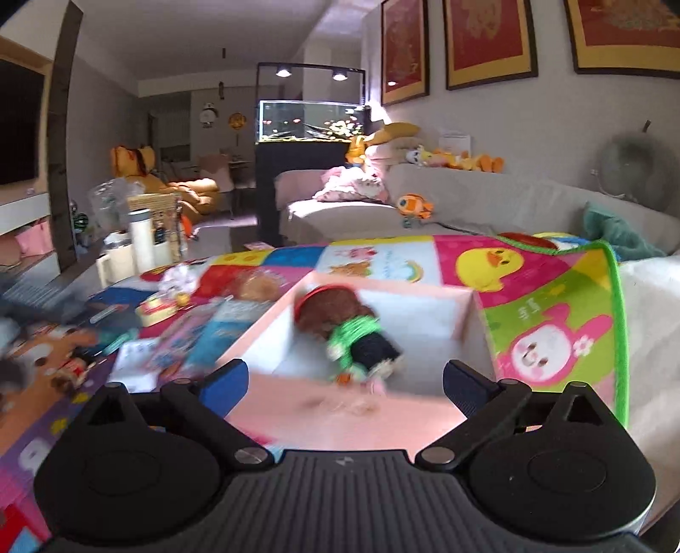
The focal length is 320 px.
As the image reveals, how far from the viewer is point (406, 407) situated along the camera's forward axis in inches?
7.02

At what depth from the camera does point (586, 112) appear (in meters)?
0.816

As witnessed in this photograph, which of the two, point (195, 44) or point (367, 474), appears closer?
point (367, 474)

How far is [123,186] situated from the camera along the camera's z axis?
888 mm

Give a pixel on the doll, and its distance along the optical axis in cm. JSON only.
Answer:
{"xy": [347, 330], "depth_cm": 29.2}

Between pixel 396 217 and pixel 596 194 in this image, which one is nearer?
pixel 596 194

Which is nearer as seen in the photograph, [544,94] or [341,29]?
[544,94]

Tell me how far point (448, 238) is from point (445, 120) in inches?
58.97

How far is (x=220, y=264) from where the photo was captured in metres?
0.535

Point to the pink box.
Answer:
(463, 336)

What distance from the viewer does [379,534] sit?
3.7 centimetres

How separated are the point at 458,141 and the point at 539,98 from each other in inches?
23.51

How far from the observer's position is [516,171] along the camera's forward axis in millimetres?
1241

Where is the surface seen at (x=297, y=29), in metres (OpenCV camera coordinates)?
(-0.581, -3.182, 2.945)

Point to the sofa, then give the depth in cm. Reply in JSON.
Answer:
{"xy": [489, 192], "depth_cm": 117.6}

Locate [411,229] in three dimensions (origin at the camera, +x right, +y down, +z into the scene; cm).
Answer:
(28.9, -24.9, 133.5)

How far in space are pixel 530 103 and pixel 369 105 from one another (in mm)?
1726

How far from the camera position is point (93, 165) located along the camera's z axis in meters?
2.525

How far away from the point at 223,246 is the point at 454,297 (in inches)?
40.86

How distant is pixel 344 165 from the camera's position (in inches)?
92.41
